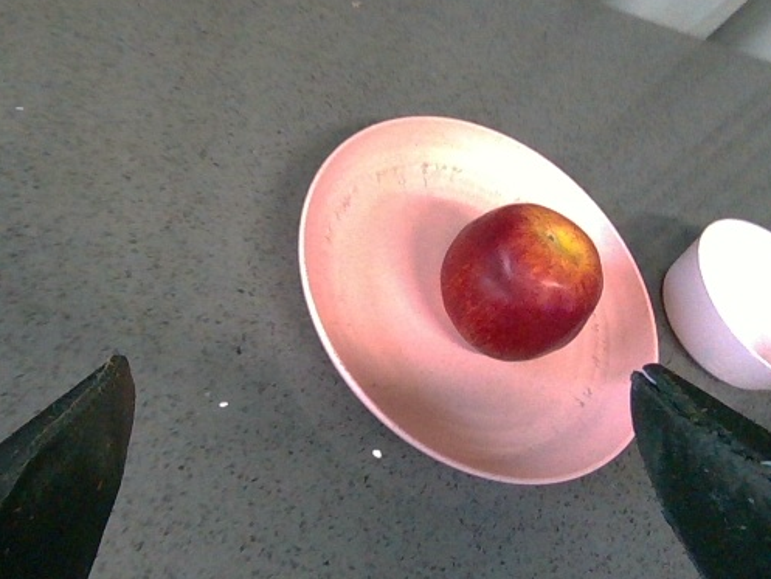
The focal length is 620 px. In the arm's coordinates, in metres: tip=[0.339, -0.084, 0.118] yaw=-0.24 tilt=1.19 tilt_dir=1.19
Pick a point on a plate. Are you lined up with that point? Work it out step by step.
Plate: pixel (394, 193)
Going straight down, the gripper lands at: (170, 573)
Gap right in the picture ≈ 0.101 m
Gap up in the picture ≈ 0.216 m
Picture right, in the arm's axes = (cos(yaw), sin(yaw)) = (cos(-0.24), sin(-0.24)) = (0.971, -0.238)
Picture up, in the arm's axes = (-sin(yaw), cos(yaw)) = (0.238, 0.971)
Move = gap right × picture right + gap up × picture up = 0.101 × (0.971, -0.238) + 0.216 × (0.238, 0.971) = (0.149, 0.186) m
New position = tip + move = (0.339, -0.084) + (0.149, 0.186) = (0.488, 0.102) m
Distance to move = √(0.149² + 0.186²) = 0.238 m
Lined up (within 0.02 m)? 0.238 ≥ 0.02, so no
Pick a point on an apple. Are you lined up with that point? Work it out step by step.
Apple: pixel (523, 273)
Going straight down, the gripper lands at: (170, 573)
Gap right in the picture ≈ 0.139 m
Gap up in the picture ≈ 0.131 m
Picture right, in the arm's axes = (cos(yaw), sin(yaw)) = (cos(-0.24), sin(-0.24)) = (0.971, -0.238)
Picture up, in the arm's axes = (-sin(yaw), cos(yaw)) = (0.238, 0.971)
Move = gap right × picture right + gap up × picture up = 0.139 × (0.971, -0.238) + 0.131 × (0.238, 0.971) = (0.166, 0.094) m
New position = tip + move = (0.339, -0.084) + (0.166, 0.094) = (0.505, 0.010) m
Distance to move = √(0.166² + 0.094²) = 0.191 m
Lined up (within 0.02 m)? 0.191 ≥ 0.02, so no
